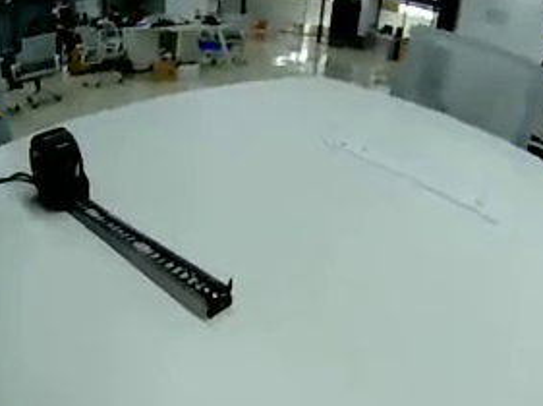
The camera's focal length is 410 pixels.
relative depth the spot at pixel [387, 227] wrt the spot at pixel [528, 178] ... -21.8 centimeters
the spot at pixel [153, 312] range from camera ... 28.0 centimeters
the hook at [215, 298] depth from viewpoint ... 28.7 centimeters
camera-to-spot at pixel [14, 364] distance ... 22.7 centimeters
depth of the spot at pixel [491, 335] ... 28.7 centimeters
